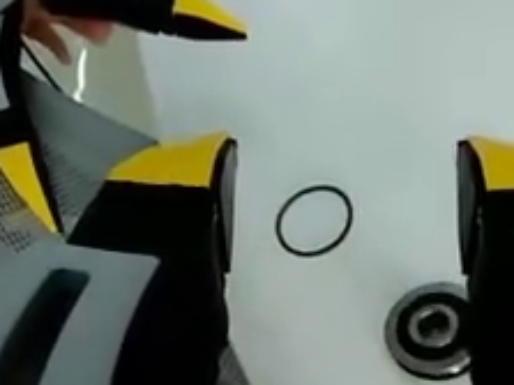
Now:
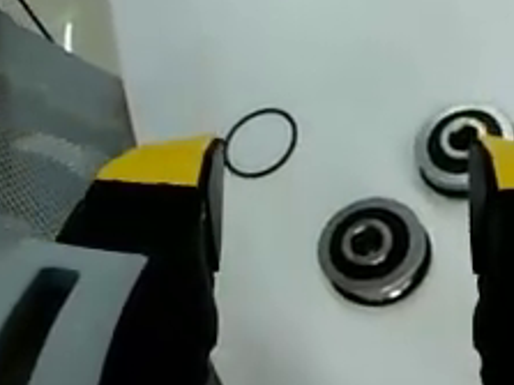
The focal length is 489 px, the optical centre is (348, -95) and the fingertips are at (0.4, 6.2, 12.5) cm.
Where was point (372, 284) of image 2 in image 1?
[438, 363]
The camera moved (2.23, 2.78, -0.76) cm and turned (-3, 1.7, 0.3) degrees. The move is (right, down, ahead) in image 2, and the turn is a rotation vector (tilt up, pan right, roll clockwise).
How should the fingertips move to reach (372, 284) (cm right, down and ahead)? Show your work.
Match in image 1: (438, 363)
Lens distortion: too large to triangulate
Depth by eye ≈ 13.5 cm
Right of the camera ≈ 0.9 cm
Down from the camera ≈ 13.5 cm
Offset = (right, down, depth) − fingertips = (0.9, 13.5, 13.5) − (0.4, 6.2, 12.5) = (0.5, 7.3, 1.0) cm
Is that point where the fingertips would close? no
